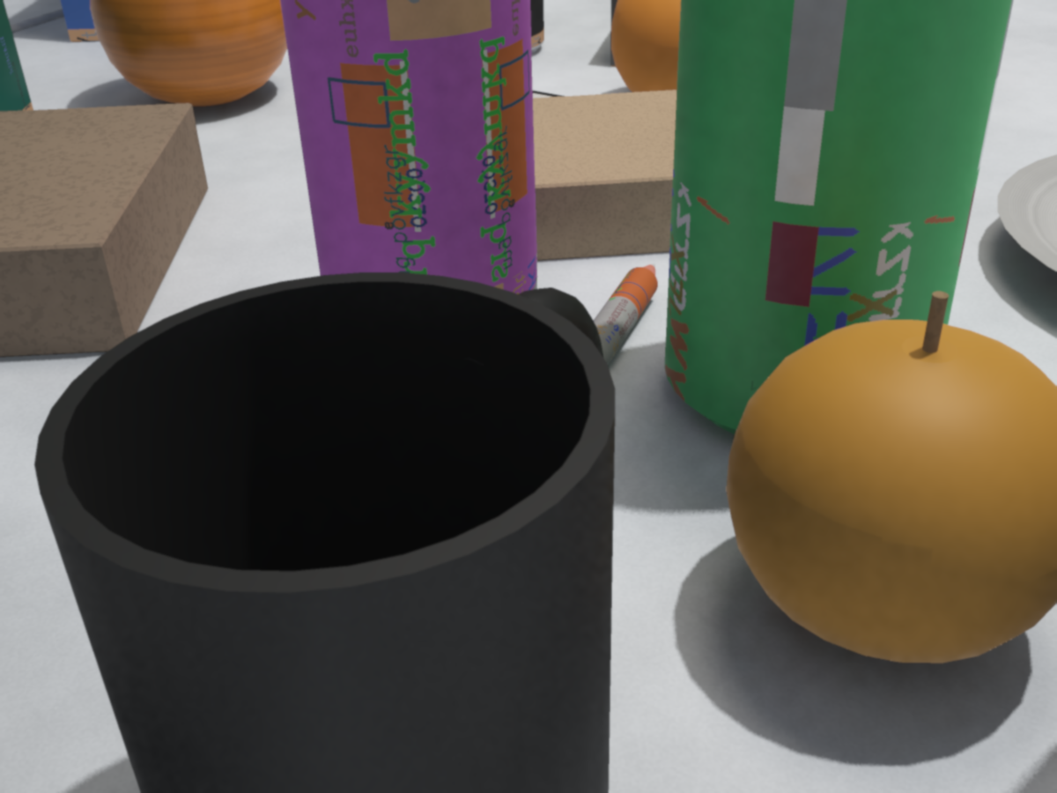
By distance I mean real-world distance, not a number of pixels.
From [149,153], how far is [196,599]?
10.62 inches

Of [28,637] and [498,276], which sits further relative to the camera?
[498,276]

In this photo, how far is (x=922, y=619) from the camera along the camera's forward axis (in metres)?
0.175

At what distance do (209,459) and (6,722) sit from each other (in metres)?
0.074

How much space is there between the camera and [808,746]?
18.7 centimetres

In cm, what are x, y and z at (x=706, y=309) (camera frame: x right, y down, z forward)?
(4.0, -1.9, 24.7)

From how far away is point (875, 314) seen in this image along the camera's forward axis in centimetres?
23.3

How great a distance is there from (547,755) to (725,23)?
0.474 feet

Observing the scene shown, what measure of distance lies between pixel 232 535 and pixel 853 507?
0.097 metres

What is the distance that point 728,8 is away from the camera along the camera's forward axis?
0.211 m

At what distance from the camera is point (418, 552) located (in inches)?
4.34

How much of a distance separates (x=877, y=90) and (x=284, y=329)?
0.120 m

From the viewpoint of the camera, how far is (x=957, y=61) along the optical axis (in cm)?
20.8

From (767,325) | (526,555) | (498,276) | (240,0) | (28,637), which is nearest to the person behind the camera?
(526,555)

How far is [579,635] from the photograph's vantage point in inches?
5.17

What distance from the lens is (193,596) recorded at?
108 mm

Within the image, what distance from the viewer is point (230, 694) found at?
4.51 inches

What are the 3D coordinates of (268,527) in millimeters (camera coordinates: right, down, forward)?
(-42, 21, 177)

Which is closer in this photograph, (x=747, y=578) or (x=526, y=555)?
(x=526, y=555)

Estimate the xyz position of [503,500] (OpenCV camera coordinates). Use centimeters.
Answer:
(-0.4, 1.6, 17.5)

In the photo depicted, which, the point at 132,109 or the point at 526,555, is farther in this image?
the point at 132,109

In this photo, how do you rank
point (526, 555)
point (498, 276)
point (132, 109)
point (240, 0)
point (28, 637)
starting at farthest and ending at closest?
point (240, 0)
point (132, 109)
point (498, 276)
point (28, 637)
point (526, 555)

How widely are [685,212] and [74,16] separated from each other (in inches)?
18.02
